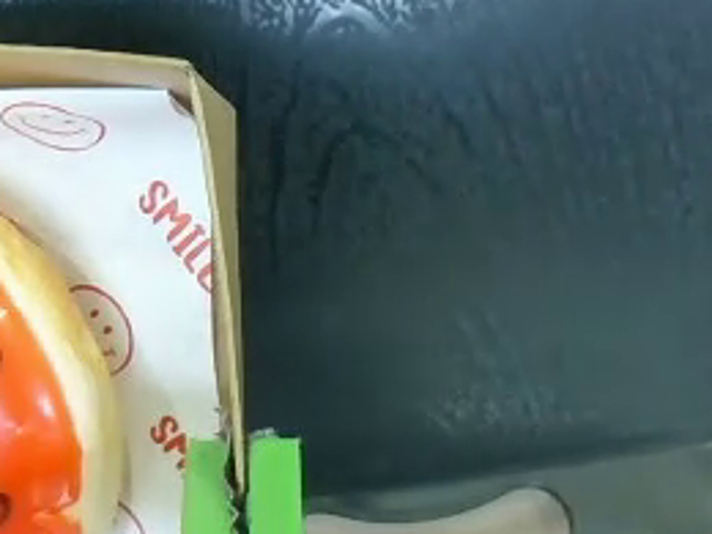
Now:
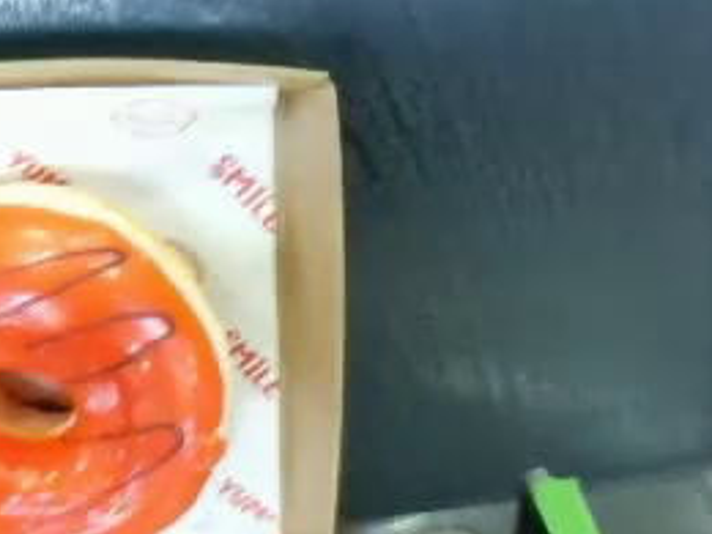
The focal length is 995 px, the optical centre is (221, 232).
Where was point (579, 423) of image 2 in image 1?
[645, 387]
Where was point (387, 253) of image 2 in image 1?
[482, 227]
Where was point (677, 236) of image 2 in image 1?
out of view
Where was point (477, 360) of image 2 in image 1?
[558, 327]
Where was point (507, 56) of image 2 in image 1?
[588, 51]
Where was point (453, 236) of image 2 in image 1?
[539, 213]
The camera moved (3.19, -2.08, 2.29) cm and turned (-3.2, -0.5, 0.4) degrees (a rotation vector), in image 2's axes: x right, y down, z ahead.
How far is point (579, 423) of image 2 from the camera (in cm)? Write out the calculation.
Same point in image 1: (645, 387)
Lens distortion: too large to triangulate
Depth by eye ≈ 24.5 cm
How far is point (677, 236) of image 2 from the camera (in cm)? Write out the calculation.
Same point in image 1: out of view, so can't triangulate
Depth by eye ≈ 22.7 cm
